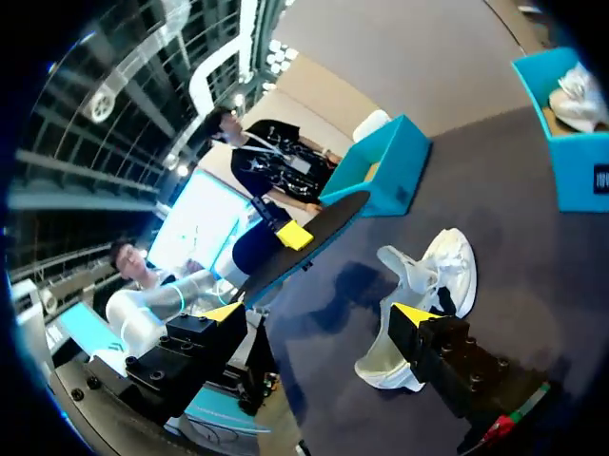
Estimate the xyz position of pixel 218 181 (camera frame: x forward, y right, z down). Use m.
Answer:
(1.710, -0.955, -0.497)

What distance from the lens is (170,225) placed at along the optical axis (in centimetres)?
152.4

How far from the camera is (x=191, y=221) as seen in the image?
1612mm

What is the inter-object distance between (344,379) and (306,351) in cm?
20.4

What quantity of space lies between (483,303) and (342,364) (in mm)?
332

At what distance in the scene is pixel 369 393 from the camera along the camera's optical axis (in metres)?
0.285

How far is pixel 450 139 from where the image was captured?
47.1cm

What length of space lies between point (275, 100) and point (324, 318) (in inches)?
102.53

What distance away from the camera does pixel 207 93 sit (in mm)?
3528

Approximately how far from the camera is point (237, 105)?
466.6cm

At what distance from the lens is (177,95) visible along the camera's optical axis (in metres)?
3.049

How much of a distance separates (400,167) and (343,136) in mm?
2293

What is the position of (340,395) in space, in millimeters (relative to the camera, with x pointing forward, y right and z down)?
(331, 48, 355)

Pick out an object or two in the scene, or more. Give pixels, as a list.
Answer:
- shoe (419, 294)
- insole (333, 222)

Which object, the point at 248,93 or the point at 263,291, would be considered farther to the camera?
the point at 248,93

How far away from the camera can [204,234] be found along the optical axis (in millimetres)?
1662

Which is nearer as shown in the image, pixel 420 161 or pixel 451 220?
pixel 451 220

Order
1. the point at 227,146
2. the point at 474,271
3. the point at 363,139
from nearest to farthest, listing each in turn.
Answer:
1. the point at 474,271
2. the point at 363,139
3. the point at 227,146
